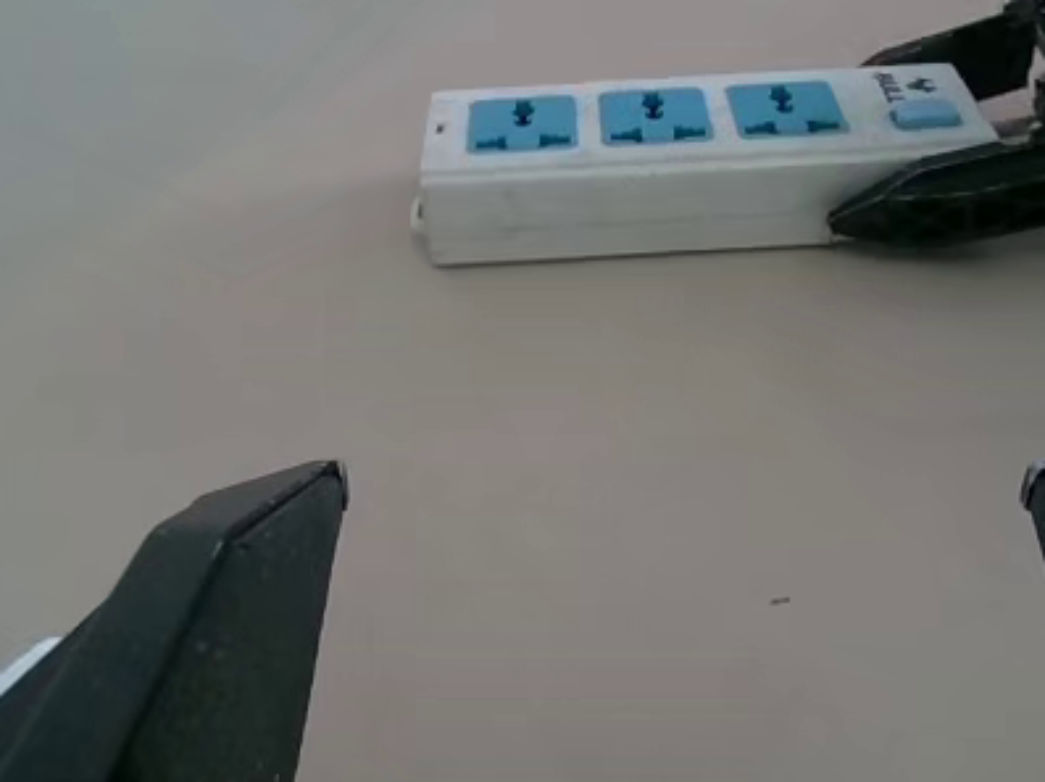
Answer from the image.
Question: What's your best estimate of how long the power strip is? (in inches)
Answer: Approximately 6.4 inches.

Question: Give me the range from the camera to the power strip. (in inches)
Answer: Approximately 12.5 inches.

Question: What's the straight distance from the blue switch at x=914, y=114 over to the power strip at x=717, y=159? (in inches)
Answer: Approximately 2.5 inches.

